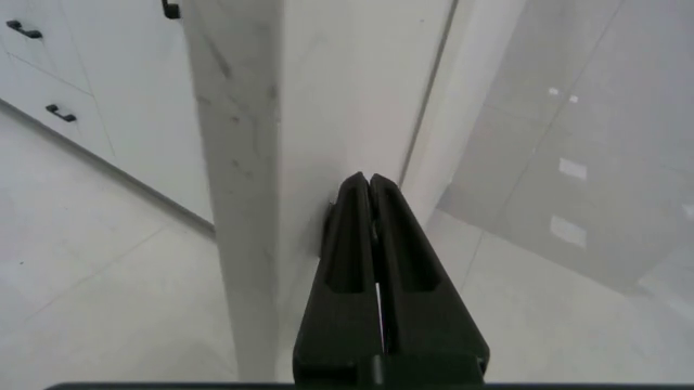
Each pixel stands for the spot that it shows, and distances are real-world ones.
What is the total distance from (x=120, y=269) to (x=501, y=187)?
3.330ft

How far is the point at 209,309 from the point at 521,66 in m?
0.905

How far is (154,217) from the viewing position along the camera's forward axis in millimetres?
988

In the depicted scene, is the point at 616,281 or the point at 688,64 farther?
the point at 616,281

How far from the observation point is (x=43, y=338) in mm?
719

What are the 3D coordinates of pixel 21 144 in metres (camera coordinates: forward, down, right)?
(1.180, -0.160, -1.082)

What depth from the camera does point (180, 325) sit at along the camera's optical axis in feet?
2.507

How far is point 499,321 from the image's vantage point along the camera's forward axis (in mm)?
836

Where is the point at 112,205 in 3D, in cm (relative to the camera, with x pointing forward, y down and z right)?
(100.7, 3.7, -66.2)

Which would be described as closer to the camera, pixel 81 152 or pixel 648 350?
pixel 648 350

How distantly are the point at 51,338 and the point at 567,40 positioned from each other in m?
1.246

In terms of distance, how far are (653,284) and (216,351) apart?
1.117 meters

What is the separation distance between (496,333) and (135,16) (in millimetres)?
1001

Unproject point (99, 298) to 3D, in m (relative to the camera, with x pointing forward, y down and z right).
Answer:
(0.795, 0.241, -0.553)

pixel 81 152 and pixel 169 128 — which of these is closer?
pixel 169 128

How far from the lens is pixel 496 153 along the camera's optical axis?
3.110ft

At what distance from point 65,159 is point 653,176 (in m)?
1.663

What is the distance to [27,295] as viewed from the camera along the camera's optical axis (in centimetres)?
78.5

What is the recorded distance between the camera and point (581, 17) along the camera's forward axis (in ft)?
2.365

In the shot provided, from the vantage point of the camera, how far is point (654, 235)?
0.878 m

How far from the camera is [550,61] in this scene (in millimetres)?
778
